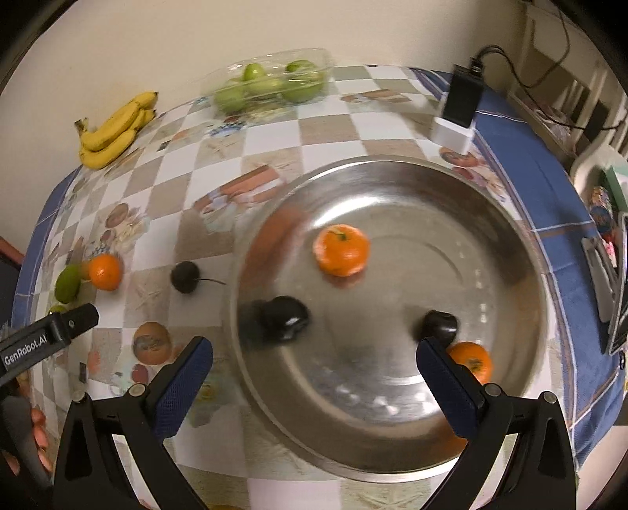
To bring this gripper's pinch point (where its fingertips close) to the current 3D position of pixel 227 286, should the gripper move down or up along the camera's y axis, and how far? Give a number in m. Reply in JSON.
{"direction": "up", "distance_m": 0.025}

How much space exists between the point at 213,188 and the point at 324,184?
0.411 feet

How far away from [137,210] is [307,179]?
0.741 ft

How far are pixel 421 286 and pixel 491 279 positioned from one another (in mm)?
66

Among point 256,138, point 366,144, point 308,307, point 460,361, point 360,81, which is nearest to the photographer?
point 460,361

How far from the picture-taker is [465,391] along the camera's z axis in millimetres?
62

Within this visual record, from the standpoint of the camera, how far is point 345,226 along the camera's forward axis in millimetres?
163

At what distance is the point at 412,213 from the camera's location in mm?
188

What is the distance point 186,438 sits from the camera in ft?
0.45

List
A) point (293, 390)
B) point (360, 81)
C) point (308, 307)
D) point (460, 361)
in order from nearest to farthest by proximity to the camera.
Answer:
point (460, 361)
point (293, 390)
point (308, 307)
point (360, 81)

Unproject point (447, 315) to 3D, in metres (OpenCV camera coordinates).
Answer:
(0.088, 0.030, 0.138)

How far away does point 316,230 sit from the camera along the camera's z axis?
0.19 m

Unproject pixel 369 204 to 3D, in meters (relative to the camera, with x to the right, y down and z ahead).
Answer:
(0.047, -0.055, 0.193)

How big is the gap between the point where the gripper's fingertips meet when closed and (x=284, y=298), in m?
0.04

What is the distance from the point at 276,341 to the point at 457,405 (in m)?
0.12

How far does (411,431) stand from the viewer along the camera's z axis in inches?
4.92

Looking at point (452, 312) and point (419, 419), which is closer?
point (419, 419)

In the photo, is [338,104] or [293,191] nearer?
[293,191]

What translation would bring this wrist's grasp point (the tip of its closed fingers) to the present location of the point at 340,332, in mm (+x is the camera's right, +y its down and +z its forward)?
(18, 7, 33)

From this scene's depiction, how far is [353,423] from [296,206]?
162 mm

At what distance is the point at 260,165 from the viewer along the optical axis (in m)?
0.23

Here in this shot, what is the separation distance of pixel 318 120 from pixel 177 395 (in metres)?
0.30

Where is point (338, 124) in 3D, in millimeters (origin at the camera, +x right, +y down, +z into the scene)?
(31, -174, 250)

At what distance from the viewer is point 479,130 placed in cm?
23.4

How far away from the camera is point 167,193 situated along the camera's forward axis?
24.0 cm

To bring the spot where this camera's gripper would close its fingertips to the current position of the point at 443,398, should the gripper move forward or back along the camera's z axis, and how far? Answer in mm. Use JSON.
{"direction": "back", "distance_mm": 55}

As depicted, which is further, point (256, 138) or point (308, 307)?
point (256, 138)
